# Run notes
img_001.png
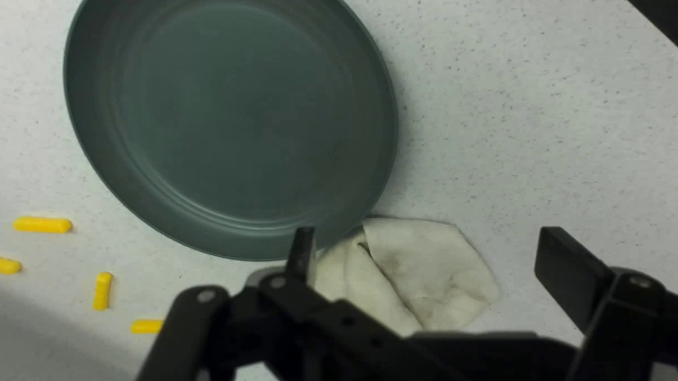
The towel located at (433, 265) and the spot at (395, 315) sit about 6.3 cm from each other.
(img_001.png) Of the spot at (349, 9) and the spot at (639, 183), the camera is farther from the spot at (639, 183).
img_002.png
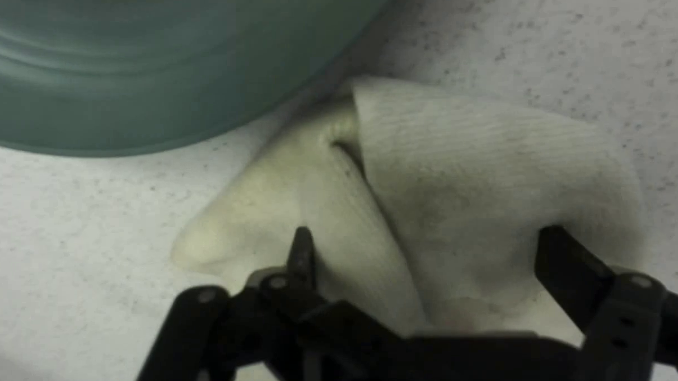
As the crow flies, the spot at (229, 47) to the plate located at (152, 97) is 3.3 cm.
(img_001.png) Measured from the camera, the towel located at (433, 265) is 38.3 cm away.
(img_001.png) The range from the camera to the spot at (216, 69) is 32.5 cm.
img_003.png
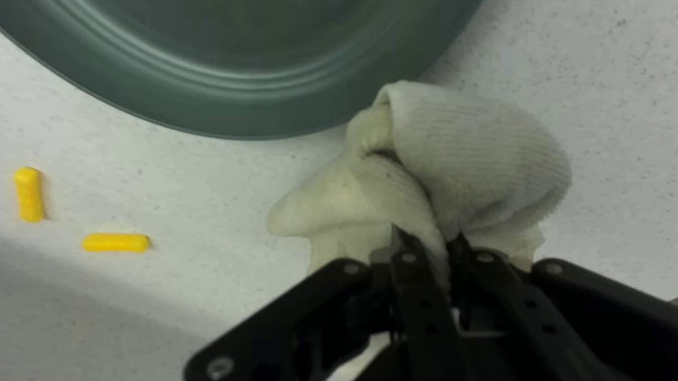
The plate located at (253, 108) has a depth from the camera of 23.6 cm.
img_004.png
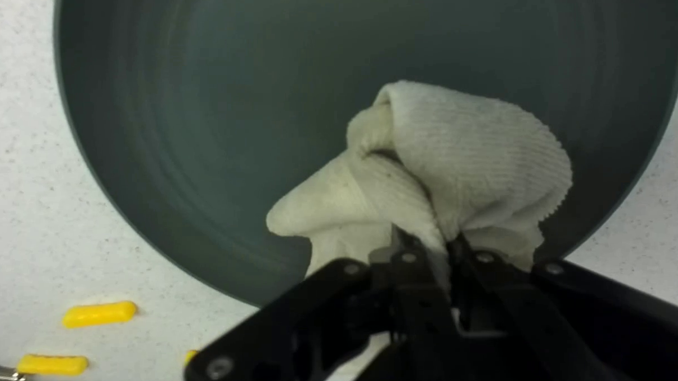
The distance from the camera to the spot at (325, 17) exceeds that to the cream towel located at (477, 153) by 4.9 cm.
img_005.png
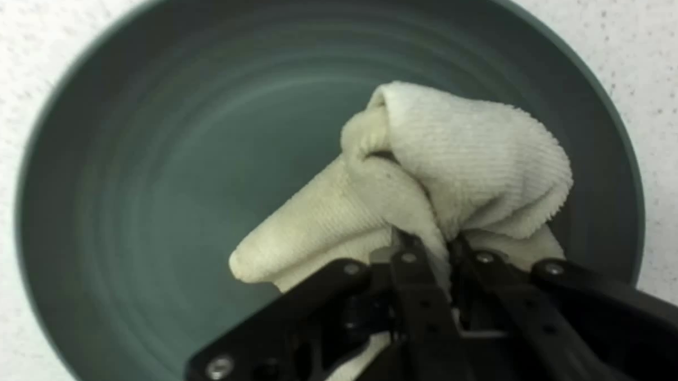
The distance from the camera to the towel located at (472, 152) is 13.5 cm.
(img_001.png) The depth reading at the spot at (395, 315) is 40.0 cm.
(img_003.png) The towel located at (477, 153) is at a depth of 13.3 cm.
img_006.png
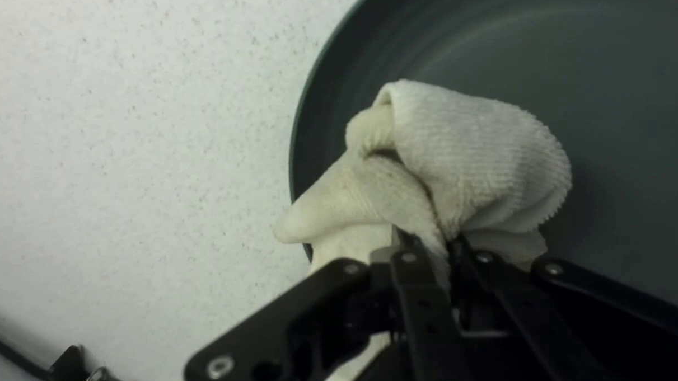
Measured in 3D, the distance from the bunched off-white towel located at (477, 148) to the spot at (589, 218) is 11.2 cm.
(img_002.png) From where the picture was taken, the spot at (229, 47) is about 12.8 cm away.
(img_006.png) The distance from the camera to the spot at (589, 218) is 20.8 cm.
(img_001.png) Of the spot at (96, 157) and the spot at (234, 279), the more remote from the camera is the spot at (234, 279).
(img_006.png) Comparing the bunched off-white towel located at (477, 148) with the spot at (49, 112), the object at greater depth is the spot at (49, 112).
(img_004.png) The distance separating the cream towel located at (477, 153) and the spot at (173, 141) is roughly 15.6 cm.
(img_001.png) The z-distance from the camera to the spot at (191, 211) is 38.1 cm.
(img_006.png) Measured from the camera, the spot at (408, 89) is 14.3 cm away.
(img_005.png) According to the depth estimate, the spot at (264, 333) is 9.5 cm from the camera.
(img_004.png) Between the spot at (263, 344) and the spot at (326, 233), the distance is 9.1 cm.
